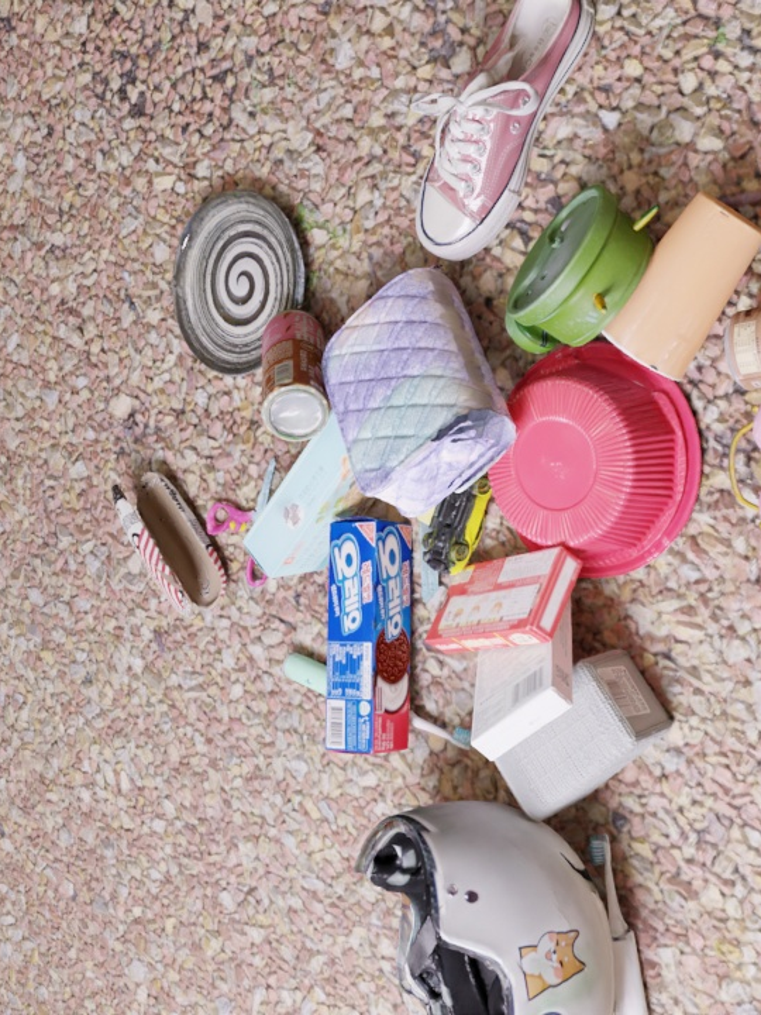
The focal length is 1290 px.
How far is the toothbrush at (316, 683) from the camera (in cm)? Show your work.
Edge pixels: (283, 661), (468, 747)
Real span across the line of sight ≈ 18.7 cm
Span in the image = √((468 - 283)² + (747 - 661)²) = 204 px
Depth = focal length × real span / span in the image = 1290 × 18.7 / 204 = 118.2 cm
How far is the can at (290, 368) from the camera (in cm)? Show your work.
Edge pixels: (297, 310), (296, 442)
Real span across the line of sight ≈ 11.7 cm
Span in the image = √((297 - 296)² + (442 - 310)²) = 132 px
Depth = focal length × real span / span in the image = 1290 × 11.7 / 132 = 114.3 cm
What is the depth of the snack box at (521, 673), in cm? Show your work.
Edge pixels: (570, 603), (487, 759)
Real span across the line of sight ≈ 13.9 cm
Span in the image = √((570 - 487)² + (759 - 603)²) = 177 px
Depth = focal length × real span / span in the image = 1290 × 13.9 / 177 = 101.3 cm
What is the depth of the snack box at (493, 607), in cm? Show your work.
Edge pixels: (426, 644), (579, 560)
Real span across the line of sight ≈ 14.1 cm
Span in the image = √((579 - 426)² + (644 - 560)²) = 175 px
Depth = focal length × real span / span in the image = 1290 × 14.1 / 175 = 103.9 cm
